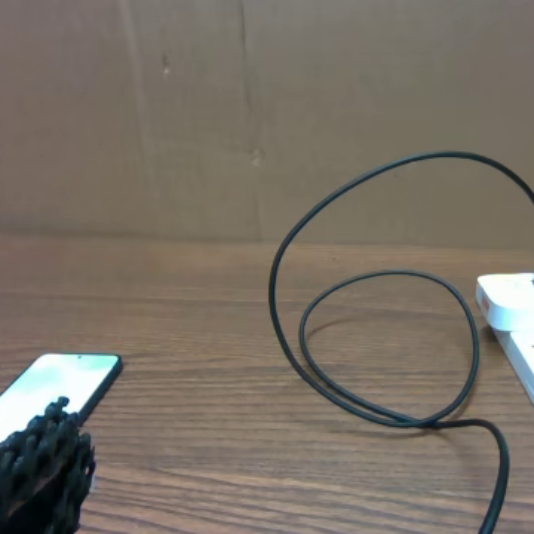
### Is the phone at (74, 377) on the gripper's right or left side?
left

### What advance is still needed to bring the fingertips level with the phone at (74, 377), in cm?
23.8

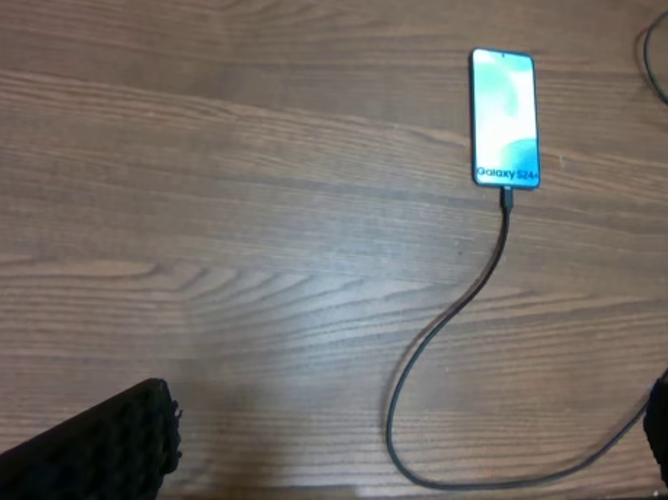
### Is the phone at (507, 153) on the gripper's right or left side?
right

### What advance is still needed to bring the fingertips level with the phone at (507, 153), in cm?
42.5

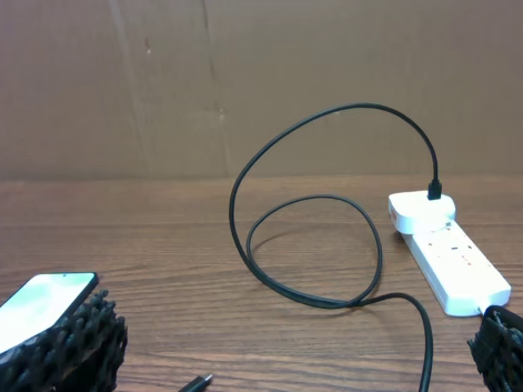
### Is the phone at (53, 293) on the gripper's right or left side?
left

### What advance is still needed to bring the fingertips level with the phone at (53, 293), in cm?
21.9

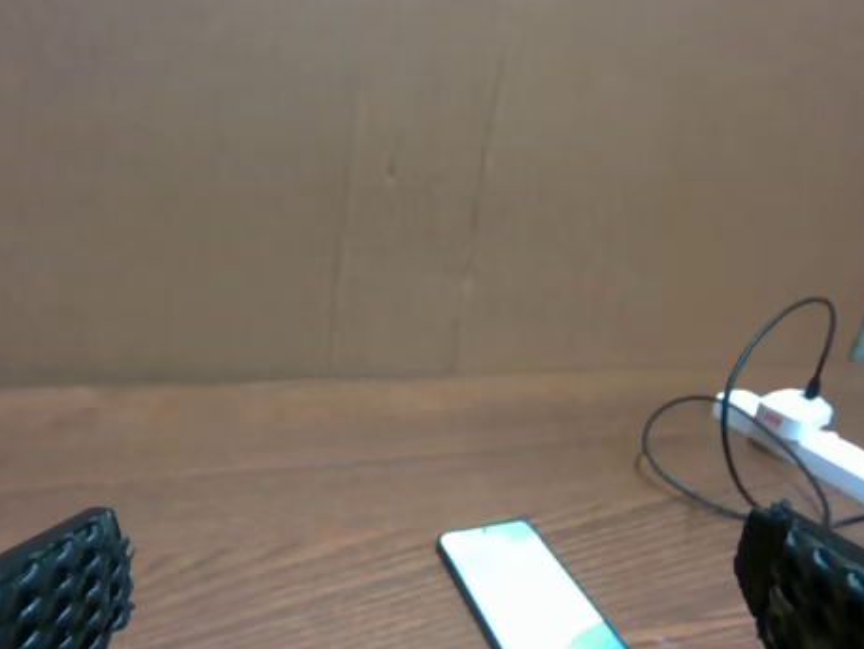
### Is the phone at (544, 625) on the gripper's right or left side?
right

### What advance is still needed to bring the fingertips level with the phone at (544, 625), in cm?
18.1

